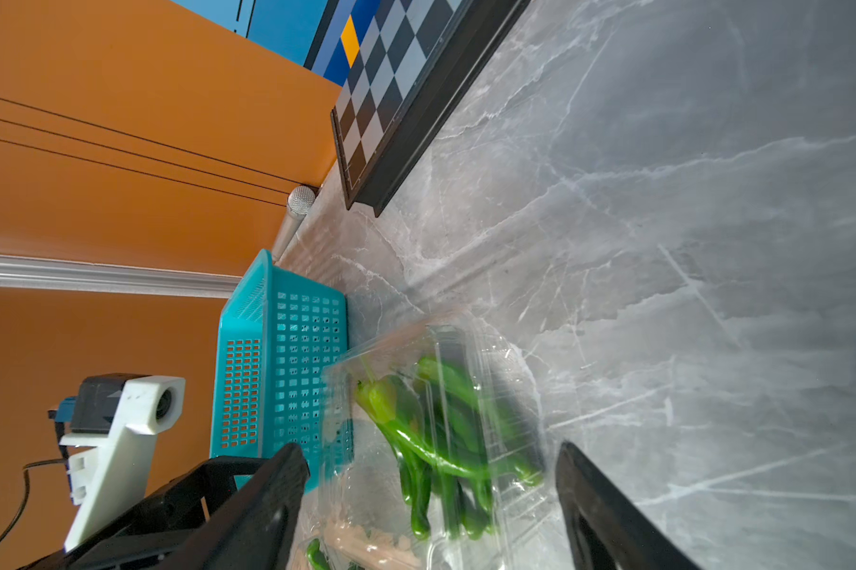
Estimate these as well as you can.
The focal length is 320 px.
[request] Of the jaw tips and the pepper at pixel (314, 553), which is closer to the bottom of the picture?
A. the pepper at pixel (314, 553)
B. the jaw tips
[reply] A. the pepper at pixel (314, 553)
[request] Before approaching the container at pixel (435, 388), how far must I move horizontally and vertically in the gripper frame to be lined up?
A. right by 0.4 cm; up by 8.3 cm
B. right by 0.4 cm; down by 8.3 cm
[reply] B. right by 0.4 cm; down by 8.3 cm
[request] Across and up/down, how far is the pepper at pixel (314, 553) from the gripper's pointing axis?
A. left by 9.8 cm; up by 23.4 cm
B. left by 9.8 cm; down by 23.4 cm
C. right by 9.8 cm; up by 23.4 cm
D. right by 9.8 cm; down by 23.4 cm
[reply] B. left by 9.8 cm; down by 23.4 cm
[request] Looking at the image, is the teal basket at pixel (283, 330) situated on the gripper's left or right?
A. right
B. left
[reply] B. left
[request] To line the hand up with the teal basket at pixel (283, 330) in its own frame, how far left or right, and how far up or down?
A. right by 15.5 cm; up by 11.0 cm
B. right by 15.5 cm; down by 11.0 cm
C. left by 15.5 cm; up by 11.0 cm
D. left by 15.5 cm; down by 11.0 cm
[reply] D. left by 15.5 cm; down by 11.0 cm
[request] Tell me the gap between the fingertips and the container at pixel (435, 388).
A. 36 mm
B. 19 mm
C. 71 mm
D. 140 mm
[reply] D. 140 mm
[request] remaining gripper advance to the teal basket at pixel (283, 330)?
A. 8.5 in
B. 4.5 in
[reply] A. 8.5 in
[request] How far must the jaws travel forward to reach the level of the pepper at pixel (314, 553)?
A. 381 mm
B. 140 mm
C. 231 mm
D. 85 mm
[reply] D. 85 mm
